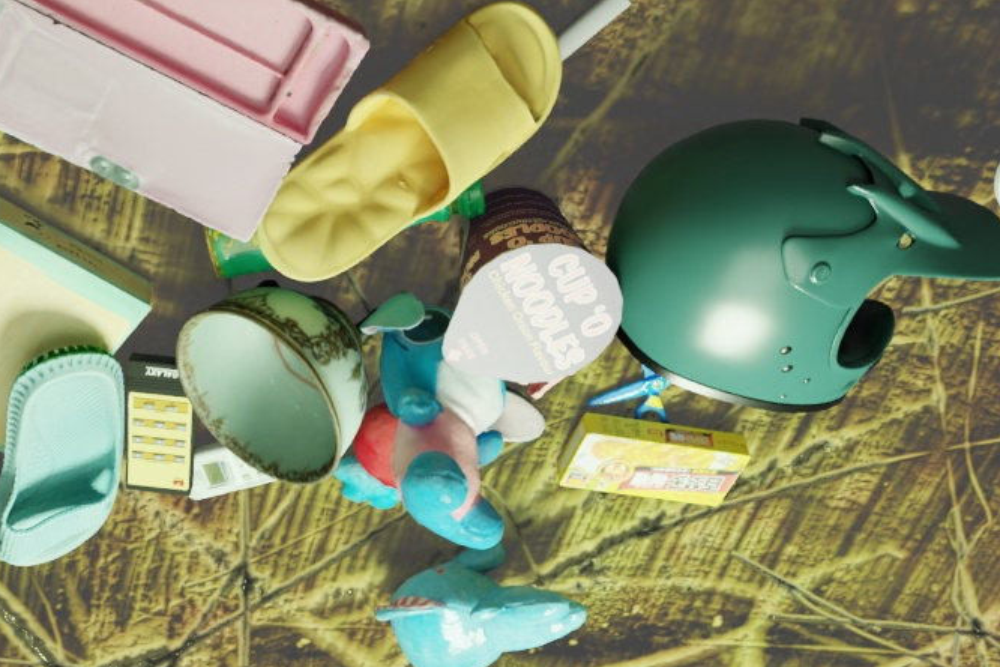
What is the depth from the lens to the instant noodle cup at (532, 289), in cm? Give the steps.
Edges: (542, 193), (491, 377)
Actual span across the view ≈ 14.6 cm
Span in pixels = √((542 - 491)² + (377 - 193)²) = 191 px
Focal length ≈ 1380 px
Depth = focal length × actual span / span in pixels = 1380 × 14.6 / 191 = 105.5 cm
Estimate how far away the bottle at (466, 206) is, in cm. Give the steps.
Edges: (209, 255), (484, 207)
Actual span across the view ≈ 21.1 cm
Span in pixels = √((484 - 209)² + (255 - 207)²) = 279 px
Depth = focal length × actual span / span in pixels = 1380 × 21.1 / 279 = 104.4 cm
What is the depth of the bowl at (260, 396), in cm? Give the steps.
Edges: (275, 285), (275, 478)
Actual span across the view ≈ 15.0 cm
Span in pixels = 478 - 285 = 193 px
Depth = focal length × actual span / span in pixels = 1380 × 15.0 / 193 = 107.3 cm
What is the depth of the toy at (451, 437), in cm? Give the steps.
Edges: (393, 296), (490, 547)
Actual span across the view ≈ 21.1 cm
Span in pixels = √((490 - 393)² + (547 - 296)²) = 269 px
Depth = focal length × actual span / span in pixels = 1380 × 21.1 / 269 = 108.2 cm
